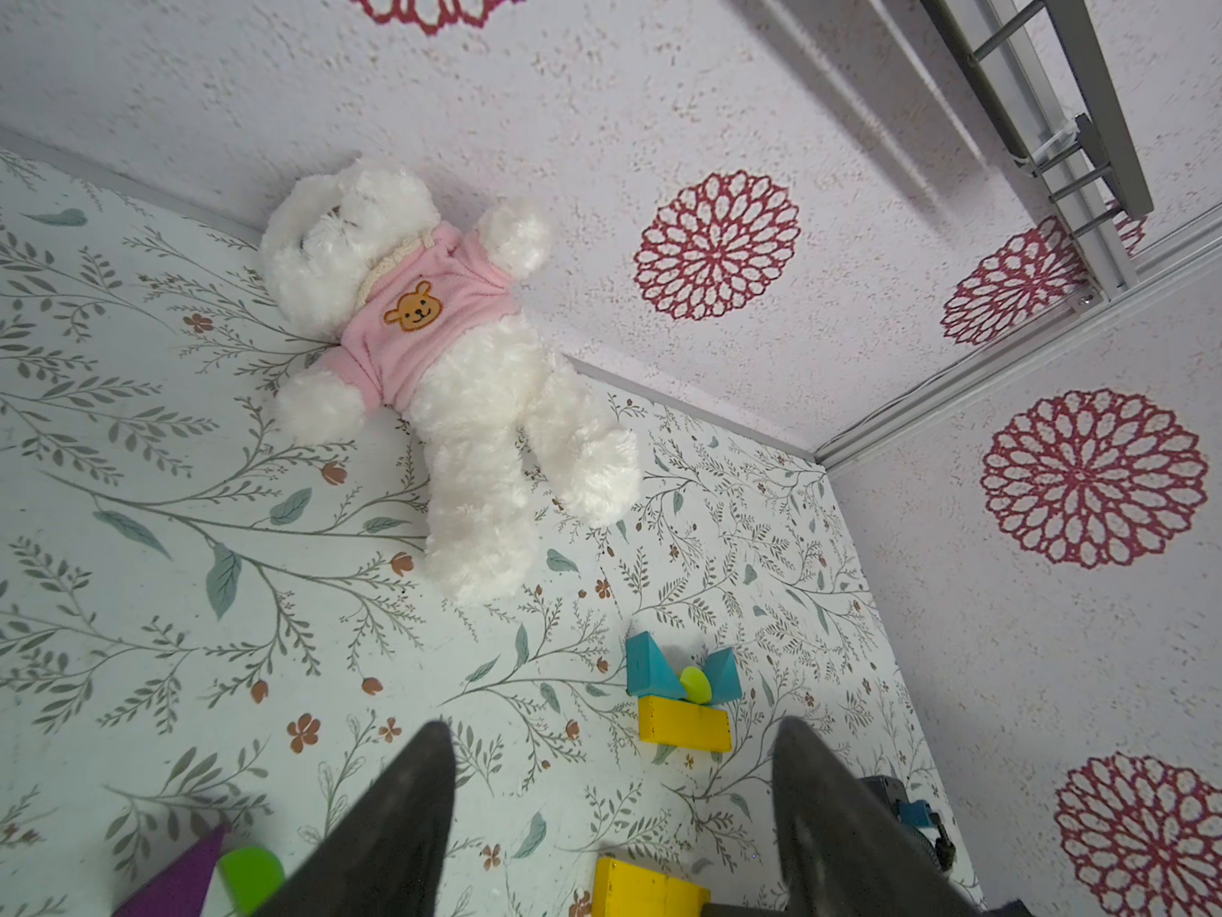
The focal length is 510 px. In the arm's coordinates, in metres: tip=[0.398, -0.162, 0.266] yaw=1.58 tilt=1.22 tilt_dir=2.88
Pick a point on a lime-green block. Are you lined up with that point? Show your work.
Lime-green block: pixel (252, 870)
Spot straight below the gripper: (313, 829)
Error right in the image ≈ -0.022 m
Error up in the image ≈ -0.016 m
Image right, in the arm's axes = (cos(yaw), sin(yaw)) = (cos(1.58), sin(1.58)) = (-0.009, 1.000)
Image up, in the arm's axes = (-sin(yaw), cos(yaw)) = (-1.000, -0.009)
Move = error right · image right + error up · image up = -0.022 · (-0.009, 1.000) + (-0.016) · (-1.000, -0.009) = (0.016, -0.022) m
Goal = tip + move = (0.398, -0.162) + (0.016, -0.022) = (0.414, -0.184) m
Distance to move = √(0.016² + (-0.022)²) = 0.027 m
Lined up (within 0.02 m)? 0.027 ≥ 0.02, so no
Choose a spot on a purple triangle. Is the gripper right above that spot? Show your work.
Purple triangle: pixel (180, 876)
Spot straight below the gripper: (313, 829)
Error right in the image ≈ -0.049 m
Error up in the image ≈ -0.019 m
Image right, in the arm's axes = (cos(yaw), sin(yaw)) = (cos(1.58), sin(1.58)) = (-0.009, 1.000)
Image up, in the arm's axes = (-sin(yaw), cos(yaw)) = (-1.000, -0.009)
Move = error right · image right + error up · image up = -0.049 · (-0.009, 1.000) + (-0.019) · (-1.000, -0.009) = (0.019, -0.049) m
Goal = tip + move = (0.398, -0.162) + (0.019, -0.049) = (0.417, -0.211) m
Distance to move = √(0.019² + (-0.049)²) = 0.053 m
Lined up (within 0.02 m)? 0.053 ≥ 0.02, so no
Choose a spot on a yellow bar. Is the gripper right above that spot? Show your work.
Yellow bar: pixel (680, 724)
Spot straight below the gripper: (313, 829)
Error right in the image ≈ 0.237 m
Error up in the image ≈ 0.072 m
Image right, in the arm's axes = (cos(yaw), sin(yaw)) = (cos(1.58), sin(1.58)) = (-0.009, 1.000)
Image up, in the arm's axes = (-sin(yaw), cos(yaw)) = (-1.000, -0.009)
Move = error right · image right + error up · image up = 0.237 · (-0.009, 1.000) + 0.072 · (-1.000, -0.009) = (-0.074, 0.236) m
Goal = tip + move = (0.398, -0.162) + (-0.074, 0.236) = (0.324, 0.074) m
Distance to move = √((-0.074)² + 0.236²) = 0.247 m
Lined up (within 0.02 m)? 0.247 ≥ 0.02, so no
